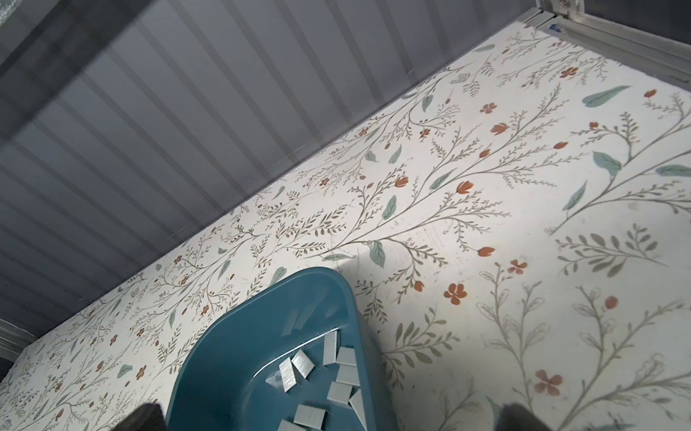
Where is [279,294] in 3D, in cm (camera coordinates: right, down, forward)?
(-5.4, 6.0, 27.1)

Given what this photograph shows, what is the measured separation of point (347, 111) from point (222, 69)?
0.195 metres

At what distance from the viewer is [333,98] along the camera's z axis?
1.767ft

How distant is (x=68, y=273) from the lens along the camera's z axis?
0.675 m

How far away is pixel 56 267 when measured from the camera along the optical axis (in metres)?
0.663

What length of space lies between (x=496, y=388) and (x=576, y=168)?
172 mm

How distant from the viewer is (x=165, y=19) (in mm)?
449

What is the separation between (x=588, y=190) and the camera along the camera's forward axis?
0.256 m

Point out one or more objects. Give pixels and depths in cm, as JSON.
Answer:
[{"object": "staples", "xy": [309, 416], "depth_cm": 24.6}]

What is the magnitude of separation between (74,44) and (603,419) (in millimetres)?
645

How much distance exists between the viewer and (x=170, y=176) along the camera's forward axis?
579 mm

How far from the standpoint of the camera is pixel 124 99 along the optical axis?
498 millimetres

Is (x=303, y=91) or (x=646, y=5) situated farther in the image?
(x=303, y=91)

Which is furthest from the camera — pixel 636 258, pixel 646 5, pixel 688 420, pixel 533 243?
pixel 646 5

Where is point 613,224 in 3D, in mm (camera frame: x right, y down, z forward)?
(175, 6, 231)

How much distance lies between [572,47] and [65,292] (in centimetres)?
95.7

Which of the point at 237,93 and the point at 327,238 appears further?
the point at 237,93

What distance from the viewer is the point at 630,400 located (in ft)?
0.564
